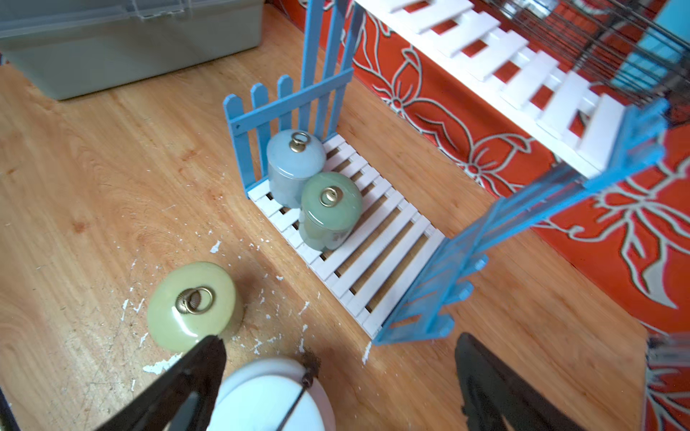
Question: Estimate the distance from the camera to the surface at column 396, row 207. Round it. Write numbers in words.
Answer: forty-five centimetres

Question: How far does the camera sit from the surface at column 145, row 402? Round it. Write numbers in words.
Answer: six centimetres

Question: Now determine: the surface at column 258, row 78 or the surface at column 524, row 149, which is farther from the camera?
Answer: the surface at column 258, row 78

Question: Give the depth of the surface at column 156, row 44 relative to the camera. Round it. Write numbers in words.
Answer: forty-three centimetres

Question: How far apart are the surface at column 524, row 149 and the surface at column 258, row 78 in real space, point to point? Round it. Write numbers in words.
Answer: fifty-seven centimetres

